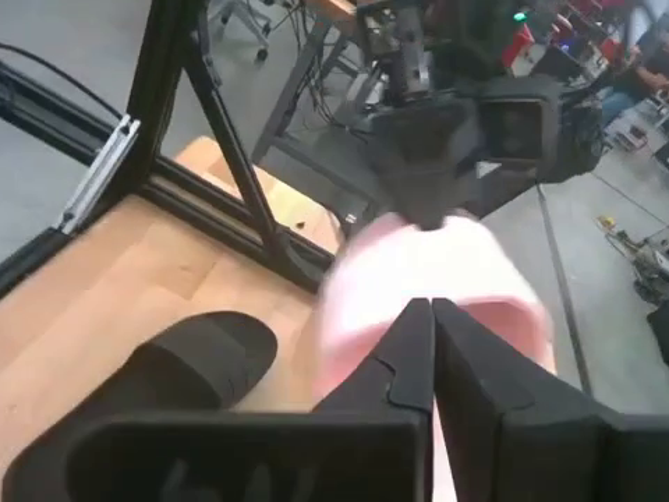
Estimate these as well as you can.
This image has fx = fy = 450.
Q: what is distance of the spot at (x=202, y=194) to the camera
Measure in centimetres. Leave out the unit.
A: 64.9
Q: Work out how far the spot at (x=594, y=373) is from the camera's viewpoint. Measure in centimetres. Leave out the unit.
A: 240.3
Q: So which is further, the spot at (x=162, y=352) or the spot at (x=219, y=279)?
A: spot at (x=219, y=279)
Q: Give the depth of the spot at (x=606, y=396) relative to the camera. Measure in centimetres. Leave out the unit.
A: 231.5
Q: Estimate, in the real 3D scene, the distance from the spot at (x=202, y=194) to the spot at (x=643, y=250). Measure in centimetres. Leave out the unit.
A: 429.4
Q: What's the front-to-back distance from the spot at (x=180, y=155) to the spot at (x=643, y=250), relative to the camera? Measure in centimetres. Leave out the unit.
A: 308.5
Q: Distance of the spot at (x=180, y=155) relative to the spot at (x=219, y=279)? Measure in centimetres. Leave out the unit.
A: 22.5
Q: How distant is the spot at (x=162, y=352) from the spot at (x=594, y=373)? Measure in centimetres. Leave out the unit.
A: 261.8
